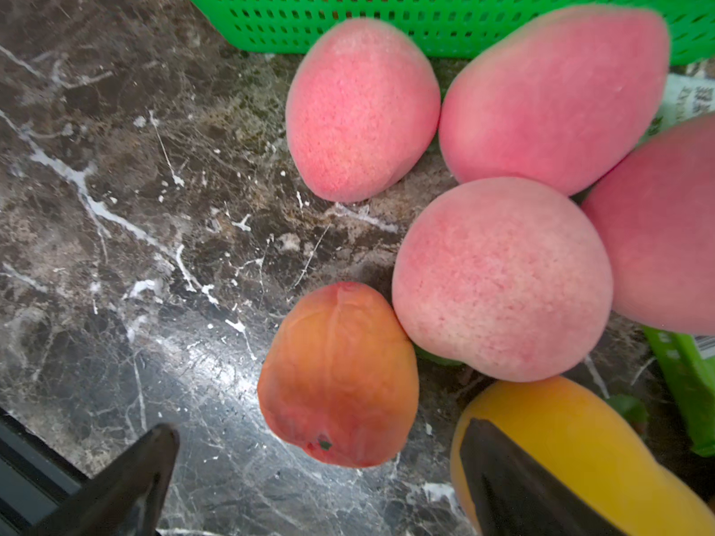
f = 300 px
[request] If the orange-red peach at pixel x=338, y=376 is struck on the side facing toward the yellow peach at pixel x=590, y=431, which way does it get knocked from the camera's view, left or right?
[reply] Left.
[request] If the yellow peach at pixel x=590, y=431 were slid straight up to the top edge of the photo, would it still be in the left half?
[reply] No.
